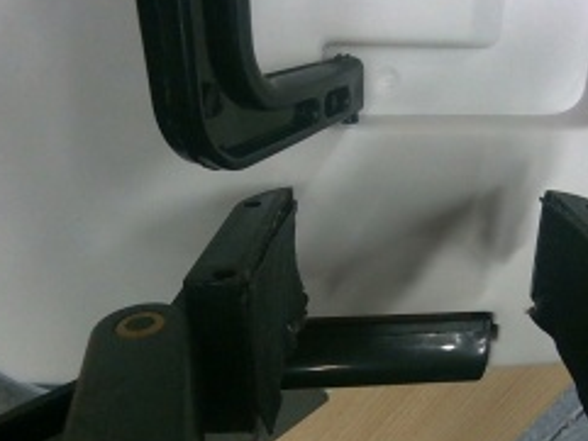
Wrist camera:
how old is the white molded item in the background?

can't tell from the photo

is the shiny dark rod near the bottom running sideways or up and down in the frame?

sideways

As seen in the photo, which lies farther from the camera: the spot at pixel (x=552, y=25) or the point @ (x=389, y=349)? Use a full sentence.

Of the spot at pixel (x=552, y=25) and the point @ (x=389, y=349), the more distant from the viewpoint is the point @ (x=389, y=349).

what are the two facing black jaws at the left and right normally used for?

grasping objects

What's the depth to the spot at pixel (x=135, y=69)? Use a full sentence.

The spot at pixel (x=135, y=69) lies at roughly 8.6 centimeters from the camera.

